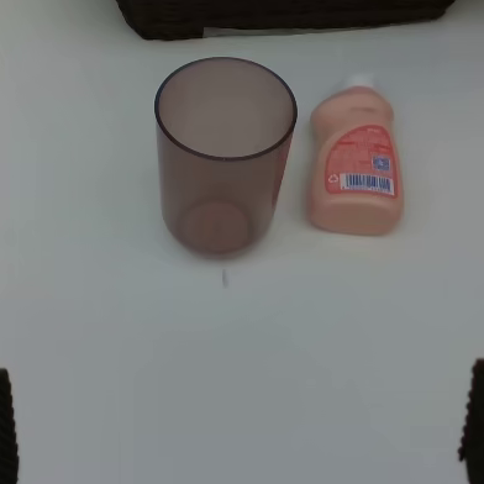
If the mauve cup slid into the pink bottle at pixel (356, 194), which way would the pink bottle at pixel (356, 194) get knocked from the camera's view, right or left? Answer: Right.
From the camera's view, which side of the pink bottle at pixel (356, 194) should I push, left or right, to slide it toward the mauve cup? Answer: Right.
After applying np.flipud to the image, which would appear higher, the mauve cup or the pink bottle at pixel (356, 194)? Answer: The pink bottle.
